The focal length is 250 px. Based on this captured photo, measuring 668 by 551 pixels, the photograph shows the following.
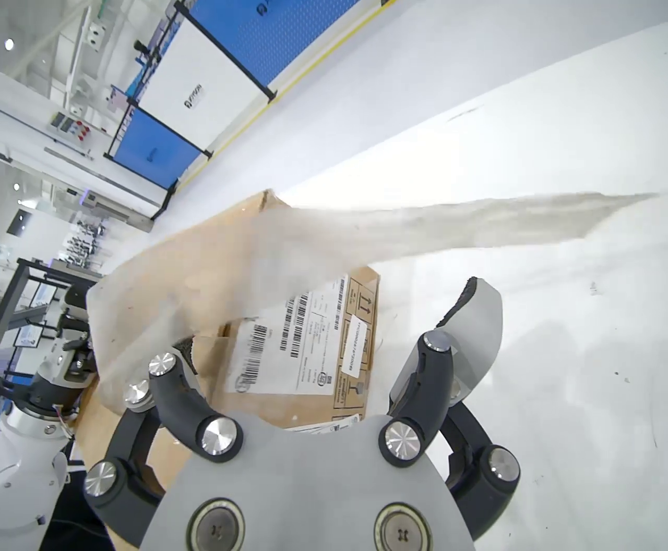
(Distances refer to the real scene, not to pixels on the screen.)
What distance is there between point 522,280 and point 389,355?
0.127m

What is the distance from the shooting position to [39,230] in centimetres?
415.1

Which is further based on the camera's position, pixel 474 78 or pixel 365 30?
pixel 365 30

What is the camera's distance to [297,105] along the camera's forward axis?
2.247m

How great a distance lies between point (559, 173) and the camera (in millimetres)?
188

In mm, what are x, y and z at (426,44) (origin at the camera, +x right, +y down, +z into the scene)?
(637, -1306, 1360)

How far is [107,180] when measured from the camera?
12.743ft

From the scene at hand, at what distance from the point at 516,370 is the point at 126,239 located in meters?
6.089

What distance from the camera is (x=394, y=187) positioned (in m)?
0.302

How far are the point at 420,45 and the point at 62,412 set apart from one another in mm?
2079

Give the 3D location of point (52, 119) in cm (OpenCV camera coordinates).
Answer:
(-381.3, -213.2, 329.6)

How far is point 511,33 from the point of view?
39.48 inches

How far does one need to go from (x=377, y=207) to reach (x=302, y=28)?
2.818m

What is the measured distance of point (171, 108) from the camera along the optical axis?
3024 millimetres

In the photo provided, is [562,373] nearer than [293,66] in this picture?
Yes

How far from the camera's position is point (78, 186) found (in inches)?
156.03

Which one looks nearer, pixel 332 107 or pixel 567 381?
pixel 567 381
